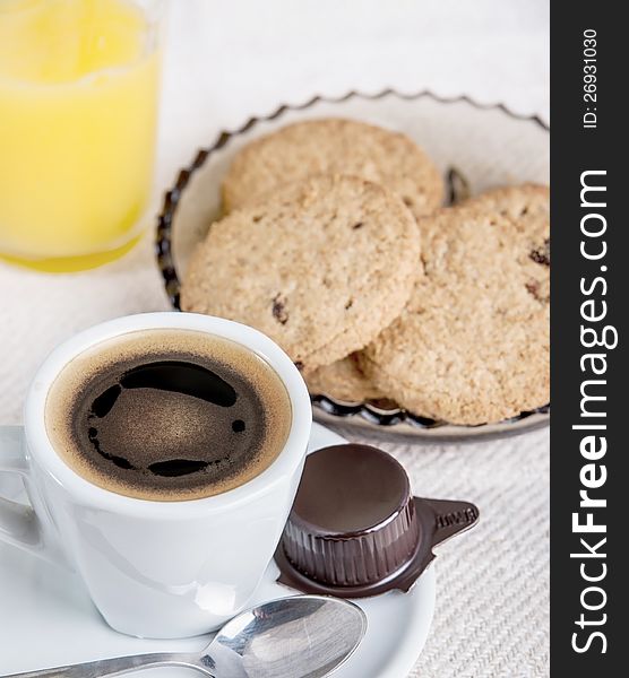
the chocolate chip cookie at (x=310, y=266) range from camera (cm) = 43.7
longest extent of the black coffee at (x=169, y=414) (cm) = 5.3
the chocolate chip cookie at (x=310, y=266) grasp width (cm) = 6.6
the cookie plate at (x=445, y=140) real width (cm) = 12.7
